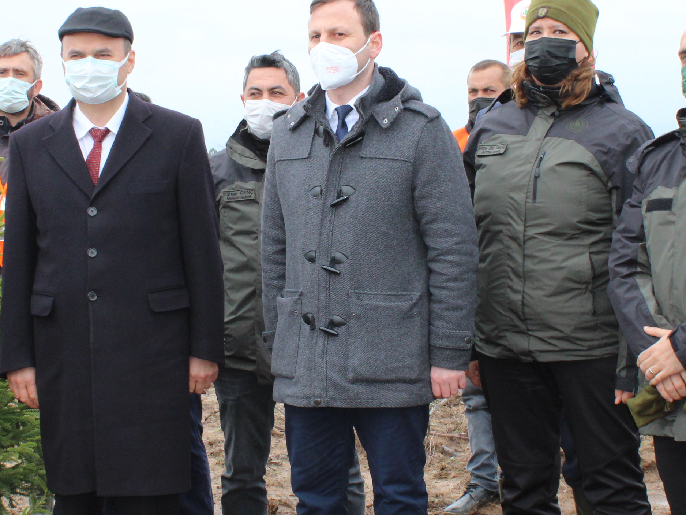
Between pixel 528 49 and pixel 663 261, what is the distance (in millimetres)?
1152

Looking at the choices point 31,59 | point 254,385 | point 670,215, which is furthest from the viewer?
point 31,59

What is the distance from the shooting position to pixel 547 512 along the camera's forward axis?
4.72m

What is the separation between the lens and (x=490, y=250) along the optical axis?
466 cm

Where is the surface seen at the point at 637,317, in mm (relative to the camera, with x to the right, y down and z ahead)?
(1119, 226, 4095)

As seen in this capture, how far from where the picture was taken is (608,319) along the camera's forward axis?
175 inches

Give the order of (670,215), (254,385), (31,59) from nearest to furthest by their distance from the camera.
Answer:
(670,215) < (254,385) < (31,59)

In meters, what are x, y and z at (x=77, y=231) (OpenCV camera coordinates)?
(-1.13, -0.11, 4.40)

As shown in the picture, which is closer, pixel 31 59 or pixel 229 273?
pixel 229 273

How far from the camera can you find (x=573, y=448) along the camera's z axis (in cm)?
498

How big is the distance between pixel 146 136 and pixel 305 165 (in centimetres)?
71

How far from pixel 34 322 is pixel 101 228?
510 mm

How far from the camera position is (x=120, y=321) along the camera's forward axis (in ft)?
14.3

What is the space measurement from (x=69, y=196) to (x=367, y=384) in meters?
1.50

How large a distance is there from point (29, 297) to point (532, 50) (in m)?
2.44

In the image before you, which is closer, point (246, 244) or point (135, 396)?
point (135, 396)

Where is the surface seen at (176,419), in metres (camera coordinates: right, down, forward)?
(-0.71, 0.68, 4.42)

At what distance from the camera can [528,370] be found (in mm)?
4641

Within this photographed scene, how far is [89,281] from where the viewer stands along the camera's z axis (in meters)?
4.37

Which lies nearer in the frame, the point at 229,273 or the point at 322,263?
the point at 322,263

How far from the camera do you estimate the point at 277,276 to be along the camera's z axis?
15.5 feet

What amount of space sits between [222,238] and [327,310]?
1.33m

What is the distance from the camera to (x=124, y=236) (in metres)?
4.39
